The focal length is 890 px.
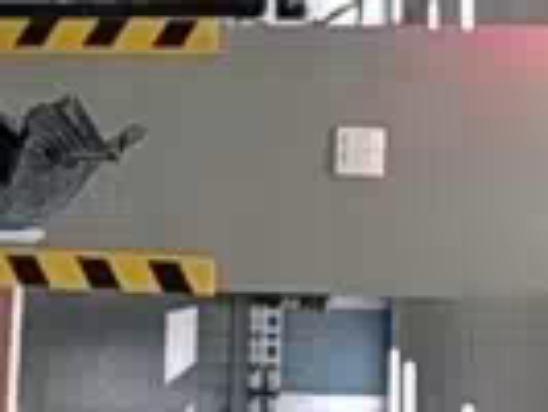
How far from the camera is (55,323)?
148.10 inches

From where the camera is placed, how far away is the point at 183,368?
7.582 metres

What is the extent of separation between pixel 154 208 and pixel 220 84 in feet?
1.183

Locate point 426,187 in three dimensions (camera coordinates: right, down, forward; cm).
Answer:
(37.2, -4.7, 224.3)

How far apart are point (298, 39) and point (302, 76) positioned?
0.099 meters

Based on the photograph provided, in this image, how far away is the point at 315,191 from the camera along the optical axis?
7.394 ft

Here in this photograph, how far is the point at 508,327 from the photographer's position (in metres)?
7.171

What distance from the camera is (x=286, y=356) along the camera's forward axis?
14625 mm

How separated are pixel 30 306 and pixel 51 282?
4.008ft

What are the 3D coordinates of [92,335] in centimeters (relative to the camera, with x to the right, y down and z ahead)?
(-90.2, 64.0, 437.7)

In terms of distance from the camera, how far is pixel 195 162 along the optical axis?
89.43 inches

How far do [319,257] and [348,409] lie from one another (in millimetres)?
12559

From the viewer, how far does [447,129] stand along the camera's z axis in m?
2.257

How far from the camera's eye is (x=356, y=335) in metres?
14.621

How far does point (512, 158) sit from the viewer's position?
7.362 ft

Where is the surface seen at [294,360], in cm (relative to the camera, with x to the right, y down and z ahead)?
(29.9, 249.5, 1458.5)

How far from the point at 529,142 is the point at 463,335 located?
705.8cm
